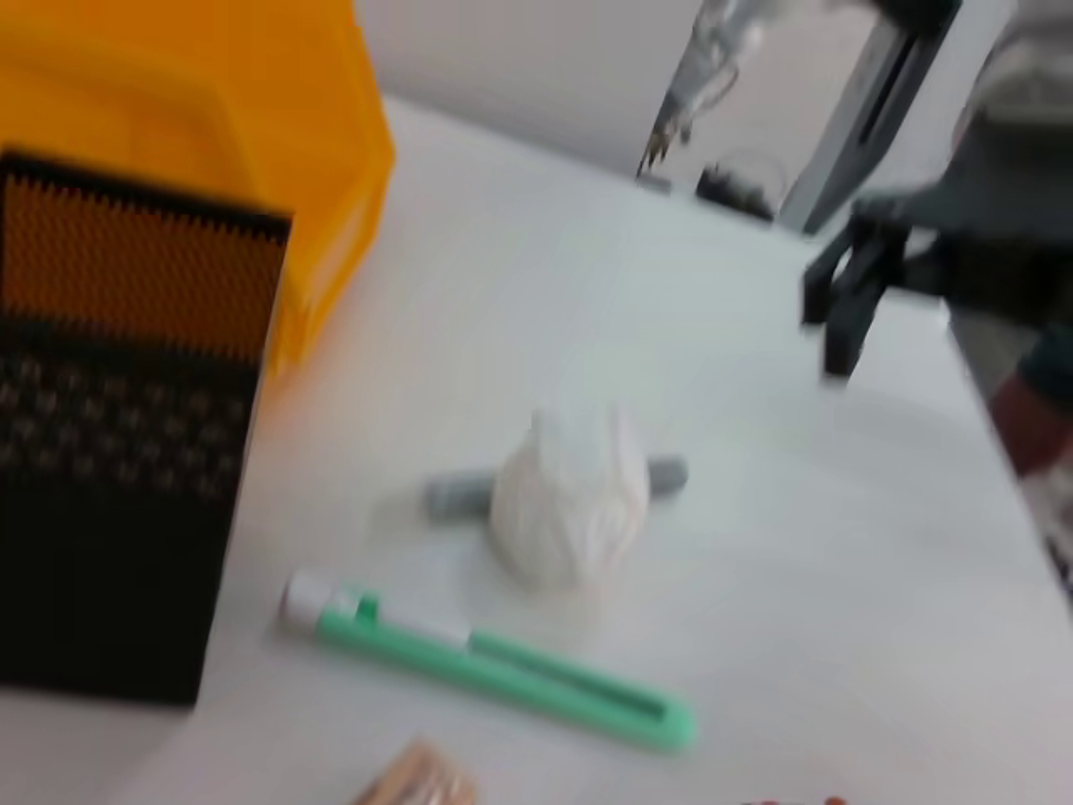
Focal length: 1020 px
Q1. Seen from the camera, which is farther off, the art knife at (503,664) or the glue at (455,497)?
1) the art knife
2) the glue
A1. 2

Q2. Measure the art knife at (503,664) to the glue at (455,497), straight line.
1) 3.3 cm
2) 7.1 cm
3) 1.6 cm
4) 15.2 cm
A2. 2

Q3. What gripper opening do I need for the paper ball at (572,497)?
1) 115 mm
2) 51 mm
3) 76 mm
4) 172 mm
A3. 2

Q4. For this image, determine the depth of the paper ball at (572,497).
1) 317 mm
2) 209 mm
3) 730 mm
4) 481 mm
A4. 1

